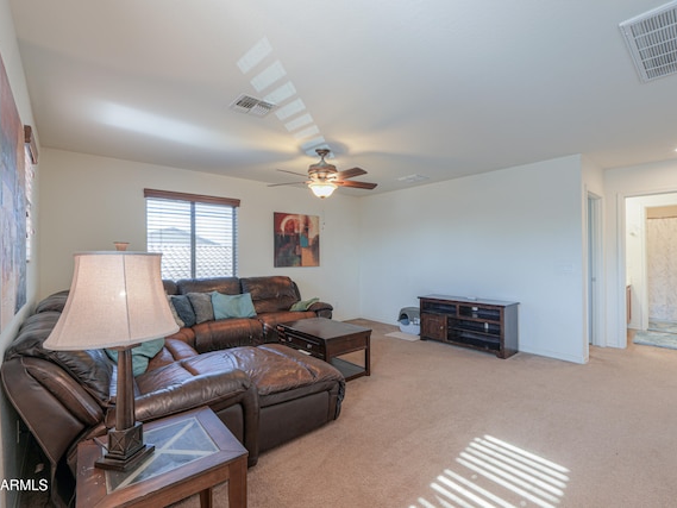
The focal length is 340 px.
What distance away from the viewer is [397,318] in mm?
6380

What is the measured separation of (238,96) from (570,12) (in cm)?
218

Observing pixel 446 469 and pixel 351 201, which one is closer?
pixel 446 469

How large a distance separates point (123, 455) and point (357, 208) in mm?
6196

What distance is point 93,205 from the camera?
170 inches

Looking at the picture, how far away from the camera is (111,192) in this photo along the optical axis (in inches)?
174

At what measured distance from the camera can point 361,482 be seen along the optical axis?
6.58 ft

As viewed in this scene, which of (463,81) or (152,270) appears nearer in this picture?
(152,270)

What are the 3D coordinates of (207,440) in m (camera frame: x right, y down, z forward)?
(-0.56, 0.80, 1.47)

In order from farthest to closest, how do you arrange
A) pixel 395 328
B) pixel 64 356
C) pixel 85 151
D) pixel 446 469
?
pixel 395 328 > pixel 85 151 > pixel 446 469 > pixel 64 356

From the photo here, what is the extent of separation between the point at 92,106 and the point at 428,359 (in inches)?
172

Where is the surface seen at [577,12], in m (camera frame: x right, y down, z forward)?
(1.24, -1.25, 1.73)

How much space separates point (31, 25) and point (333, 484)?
3069mm

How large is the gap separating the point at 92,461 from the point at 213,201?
429 centimetres

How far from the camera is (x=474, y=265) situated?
207 inches

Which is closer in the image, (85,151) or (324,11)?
(324,11)

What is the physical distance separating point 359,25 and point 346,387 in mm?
3044

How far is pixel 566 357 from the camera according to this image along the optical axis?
424cm

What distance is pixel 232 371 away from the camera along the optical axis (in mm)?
2038

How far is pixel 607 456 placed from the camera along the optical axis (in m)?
2.24

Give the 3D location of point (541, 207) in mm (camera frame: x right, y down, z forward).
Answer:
(2703, -615, 4463)

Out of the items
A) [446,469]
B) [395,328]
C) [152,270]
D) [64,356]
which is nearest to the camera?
[152,270]

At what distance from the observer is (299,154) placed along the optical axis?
4.09 metres
